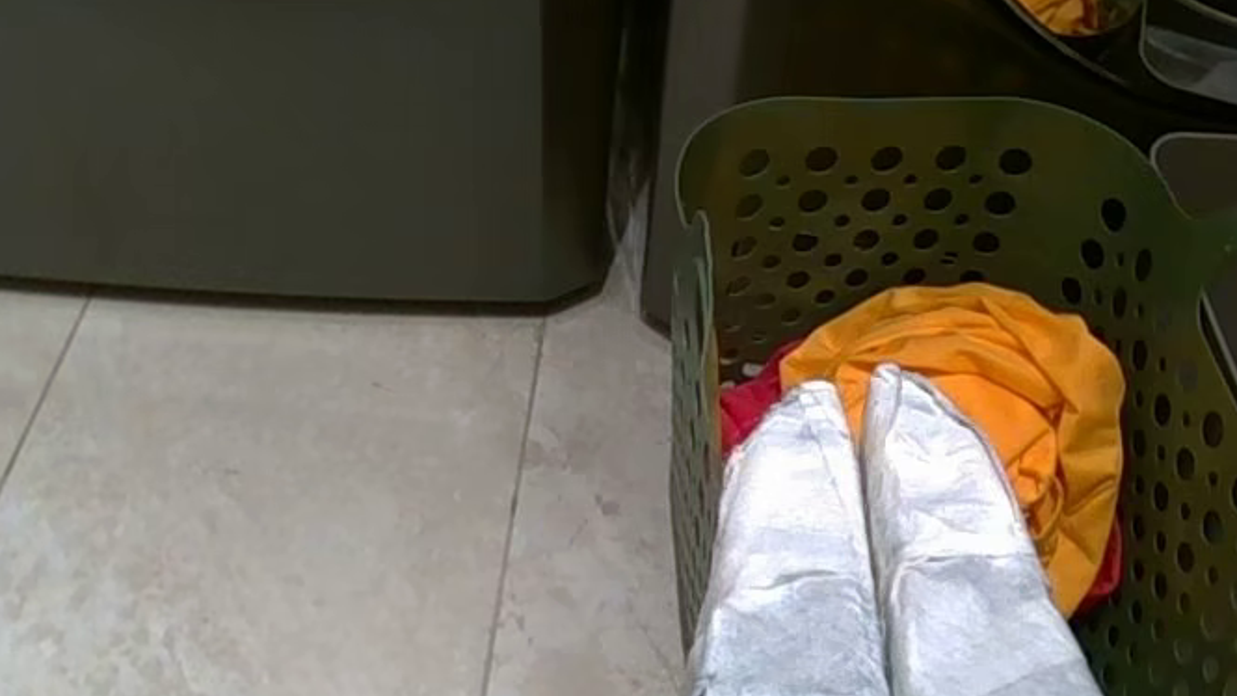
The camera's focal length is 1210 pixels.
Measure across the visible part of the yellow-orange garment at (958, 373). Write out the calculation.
True size ≈ 19.4 cm
Opposite edges: (869, 301), (1114, 500)
Size in pixels = √((1114 − 869)² + (500 − 301)²) = 316 px
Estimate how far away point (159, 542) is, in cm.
78.7
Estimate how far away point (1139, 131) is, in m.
0.746
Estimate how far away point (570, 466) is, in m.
0.871
